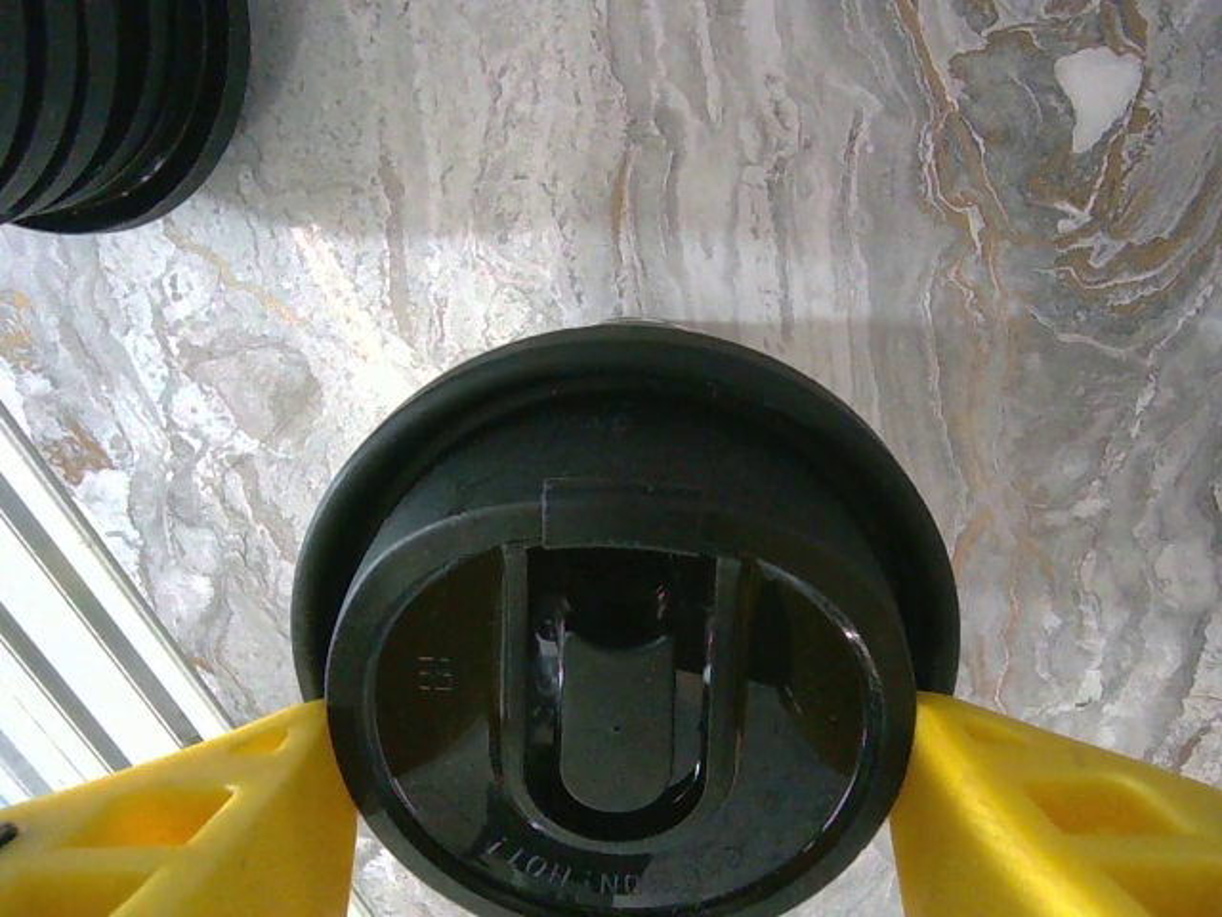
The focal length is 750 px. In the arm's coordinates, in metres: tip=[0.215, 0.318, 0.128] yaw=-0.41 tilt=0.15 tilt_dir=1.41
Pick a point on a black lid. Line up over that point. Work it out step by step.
Black lid: pixel (621, 631)
Going straight down, the gripper lands at: (622, 741)
Gap right in the image ≈ 0.000 m
Gap up in the image ≈ 0.020 m
Image right, in the arm's axes = (cos(yaw), sin(yaw)) = (cos(-0.41), sin(-0.41)) = (0.917, -0.399)
Image up, in the arm's axes = (-sin(yaw), cos(yaw)) = (0.399, 0.917)
Move = gap right * image right + gap up * image up = 0.000 * (0.917, -0.399) + 0.020 * (0.399, 0.917) = (0.008, 0.018) m
Target = tip + move = (0.215, 0.318) + (0.008, 0.018) = (0.223, 0.336) m
Distance to move = sqrt(0.008^2 + 0.018^2) = 0.01970 m
Already lined up (within 0.02 m)? 0.01970 < 0.02, so yes
